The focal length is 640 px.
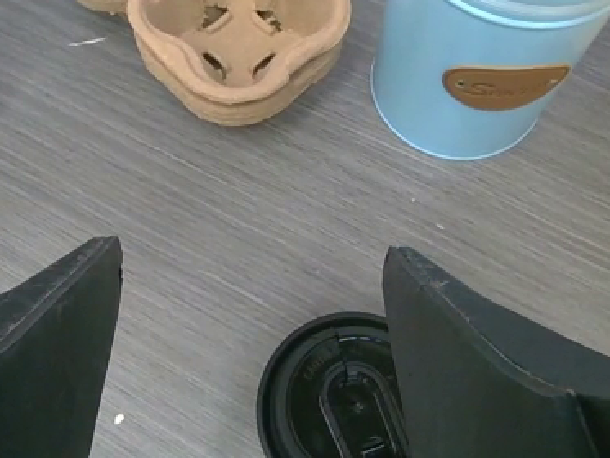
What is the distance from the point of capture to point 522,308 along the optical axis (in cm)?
36.0

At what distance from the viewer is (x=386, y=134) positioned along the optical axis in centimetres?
39.0

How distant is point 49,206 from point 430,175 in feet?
0.749

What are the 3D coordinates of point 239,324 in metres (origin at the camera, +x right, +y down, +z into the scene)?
(-0.036, 0.052, 0.356)

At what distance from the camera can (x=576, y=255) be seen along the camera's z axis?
1.207 ft

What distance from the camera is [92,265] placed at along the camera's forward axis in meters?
0.126

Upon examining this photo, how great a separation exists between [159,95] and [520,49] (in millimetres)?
223

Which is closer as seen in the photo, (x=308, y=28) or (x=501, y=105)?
(x=501, y=105)

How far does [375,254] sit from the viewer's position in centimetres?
36.8

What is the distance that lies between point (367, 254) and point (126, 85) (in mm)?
186

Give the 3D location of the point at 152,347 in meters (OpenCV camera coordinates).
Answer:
(-0.084, 0.065, 0.352)

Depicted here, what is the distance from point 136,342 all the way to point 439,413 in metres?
0.272

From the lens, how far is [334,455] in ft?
0.896

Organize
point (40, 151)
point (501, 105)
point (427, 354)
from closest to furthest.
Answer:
point (427, 354), point (501, 105), point (40, 151)

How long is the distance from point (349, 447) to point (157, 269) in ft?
0.502

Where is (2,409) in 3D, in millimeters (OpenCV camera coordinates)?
(-40, 24, 83)

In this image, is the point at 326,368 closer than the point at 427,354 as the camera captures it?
No

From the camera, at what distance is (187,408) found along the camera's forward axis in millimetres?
343

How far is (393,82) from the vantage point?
0.352 meters

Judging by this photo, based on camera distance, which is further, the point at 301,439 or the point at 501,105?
the point at 501,105

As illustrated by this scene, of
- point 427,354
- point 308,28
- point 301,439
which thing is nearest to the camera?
point 427,354

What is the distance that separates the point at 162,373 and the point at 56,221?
112mm

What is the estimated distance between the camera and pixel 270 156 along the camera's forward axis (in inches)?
15.19
